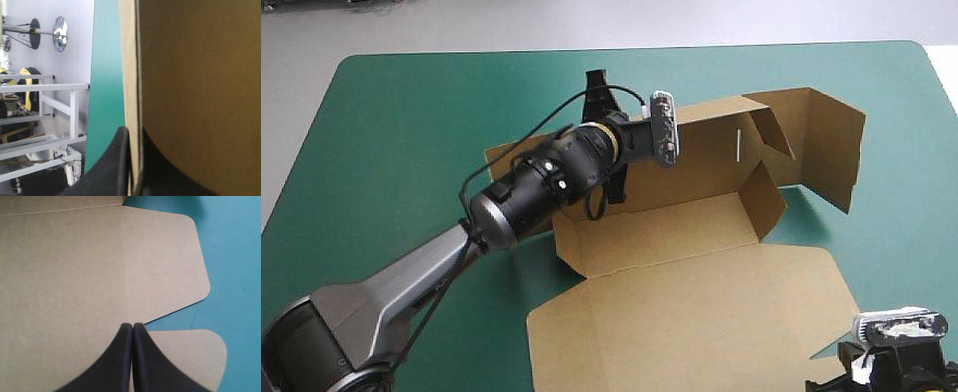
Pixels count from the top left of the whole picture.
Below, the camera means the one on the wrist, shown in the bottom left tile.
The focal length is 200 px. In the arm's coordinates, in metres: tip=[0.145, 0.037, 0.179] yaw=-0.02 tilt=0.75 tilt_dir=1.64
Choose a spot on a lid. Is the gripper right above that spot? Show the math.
Lid: at (81, 269)
Going straight down, the gripper lands at: (138, 349)
Gap right in the image: about -0.068 m
Gap up in the image: about 0.091 m
Image right, in the arm's axes = (cos(yaw), sin(yaw)) = (cos(-0.02), sin(-0.02)) = (1.000, -0.020)
Image up, in the arm's axes = (-sin(yaw), cos(yaw)) = (0.020, 1.000)
Move = gap right * image right + gap up * image up = -0.068 * (1.000, -0.020) + 0.091 * (0.020, 1.000) = (-0.066, 0.092) m
New position = tip + move = (0.145, 0.037) + (-0.066, 0.092) = (0.079, 0.129) m
Distance to move = sqrt((-0.066)^2 + 0.092^2) = 0.113 m
Lined up (within 0.02 m)? 0.113 >= 0.02, so no
